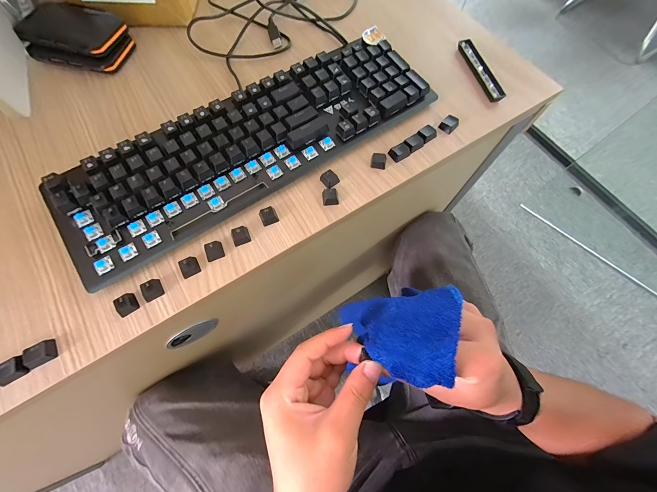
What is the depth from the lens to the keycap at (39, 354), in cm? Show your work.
Edges: (21, 363), (57, 345)
True span across the view: about 3.5 cm
Span in the image = sqrt((57 - 21)^2 + (363 - 345)^2) = 40 px
Focal length: about 280 px
Depth = focal length * true span / span in the image = 280 * 3.5 / 40 = 24.5 cm
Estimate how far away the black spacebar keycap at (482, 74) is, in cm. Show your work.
Edges: (462, 40), (499, 100)
True span across the view: about 10.1 cm
Span in the image = sqrt((499 - 462)^2 + (100 - 40)^2) = 70 px
Depth = focal length * true span / span in the image = 280 * 10.1 / 70 = 40.4 cm
